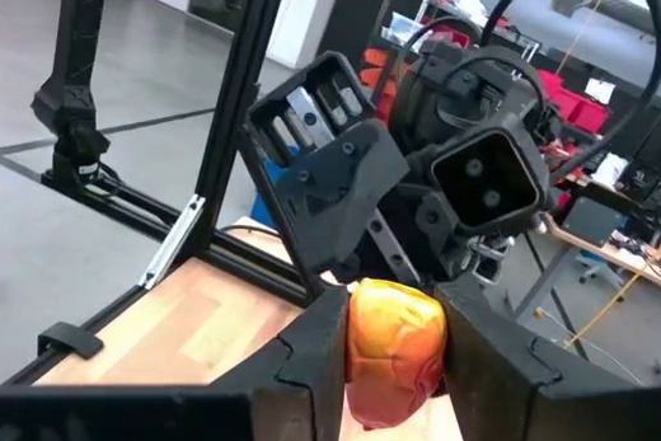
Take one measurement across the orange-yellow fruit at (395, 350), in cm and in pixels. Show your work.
Actual size ≈ 3.4 cm
Opposite edges: (390, 426), (400, 284)
Size in pixels = √((400 − 390)² + (426 − 284)²) = 142 px
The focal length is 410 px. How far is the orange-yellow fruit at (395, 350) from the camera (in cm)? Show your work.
Distance from the camera = focal length × actual size ÷ size in pixels = 410 × 3.4 ÷ 142 = 9.8 cm
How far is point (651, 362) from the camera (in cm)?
301.1
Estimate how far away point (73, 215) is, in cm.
199.3
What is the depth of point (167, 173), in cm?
272.0
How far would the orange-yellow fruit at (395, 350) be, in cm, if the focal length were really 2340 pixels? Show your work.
Distance from the camera = focal length × actual size ÷ size in pixels = 2340 × 3.4 ÷ 142 = 56.0 cm
